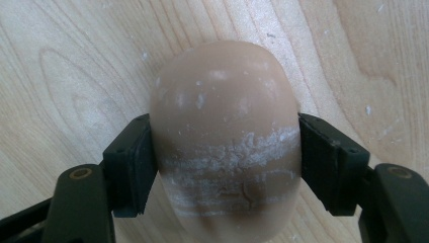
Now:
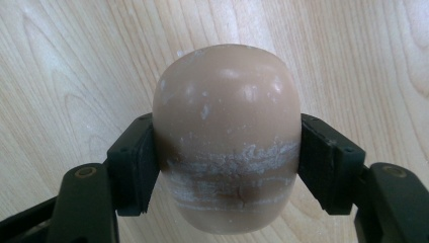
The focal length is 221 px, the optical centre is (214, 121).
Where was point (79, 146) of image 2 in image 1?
[25, 69]
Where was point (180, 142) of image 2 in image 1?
moved
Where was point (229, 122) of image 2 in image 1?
moved
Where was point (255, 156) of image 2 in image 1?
moved
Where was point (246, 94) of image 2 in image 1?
moved
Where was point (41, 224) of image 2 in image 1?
on the gripper
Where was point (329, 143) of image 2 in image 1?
on the gripper
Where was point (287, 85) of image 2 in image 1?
moved
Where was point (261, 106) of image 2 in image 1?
moved
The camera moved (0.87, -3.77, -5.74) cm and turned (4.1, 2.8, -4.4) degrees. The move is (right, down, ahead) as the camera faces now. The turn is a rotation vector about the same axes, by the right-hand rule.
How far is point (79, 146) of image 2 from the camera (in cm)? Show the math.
In image 1: (25, 69)
Lens distortion: small
Corrected for the turn = (25, 69) rotated by (-4.1, -2.8, 4.4) degrees = (13, 68)
Parallax in y = 68 - 146 = -78 px
Pixels from centre = 68 - 121 = -53 px
Depth = (focal length * move down - pixels from centre * move ahead) / parallax = (221 * (-3.77) - (-53) * (-5.74)) / (-78) = (-833.17 - 304.22) / (-78) = -1137.39 / (-78) = 14.6 cm
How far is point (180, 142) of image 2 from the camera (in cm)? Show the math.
In image 1: it moved, so can't triangulate
Depth ≈ 6.9 cm
